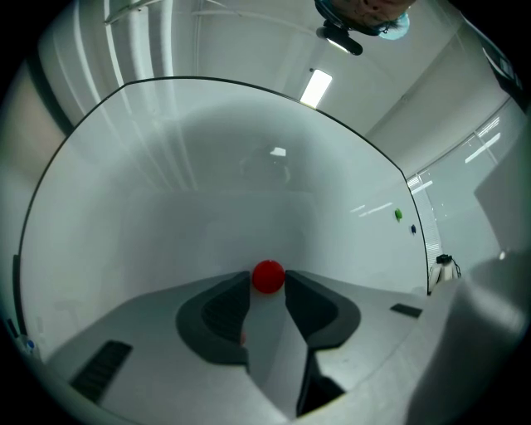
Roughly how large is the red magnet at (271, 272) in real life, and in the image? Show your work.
True span ≈ 3.1 cm
Opposite edges: (256, 288), (280, 264)
Span in the image = √((280 - 256)² + (288 - 264)²) = 34 px
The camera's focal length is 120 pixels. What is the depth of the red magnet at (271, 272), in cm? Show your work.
Distance = focal length × true span / span in the image = 120 × 3.1 / 34 = 10.9 cm
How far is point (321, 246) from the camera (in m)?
0.136
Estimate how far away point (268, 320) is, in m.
0.093
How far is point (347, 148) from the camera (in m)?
0.250
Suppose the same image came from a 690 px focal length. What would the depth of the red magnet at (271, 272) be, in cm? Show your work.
Distance = focal length × true span / span in the image = 690 × 3.1 / 34 = 62.9 cm
